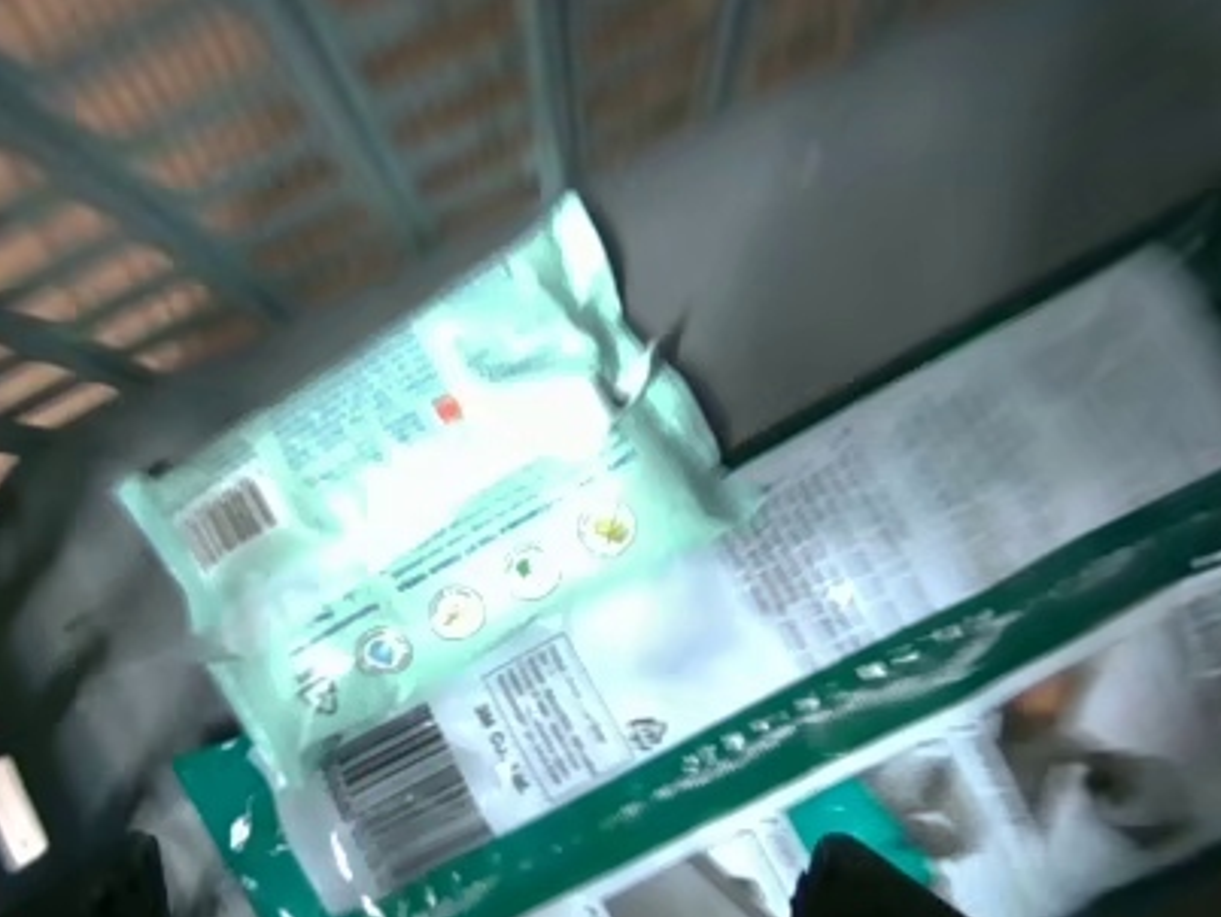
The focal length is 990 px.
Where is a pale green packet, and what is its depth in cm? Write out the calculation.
Position in the image: (481, 475)
Edge pixels: (192, 625), (657, 356)
Size in pixels = sqrt((657 - 192)^2 + (625 - 356)^2) = 537 px
True size: about 12.6 cm
Distance from the camera = focal length * true size / size in pixels = 990 * 12.6 / 537 = 23.2 cm
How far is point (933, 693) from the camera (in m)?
0.226
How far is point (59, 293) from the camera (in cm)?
17.7
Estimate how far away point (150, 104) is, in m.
0.138
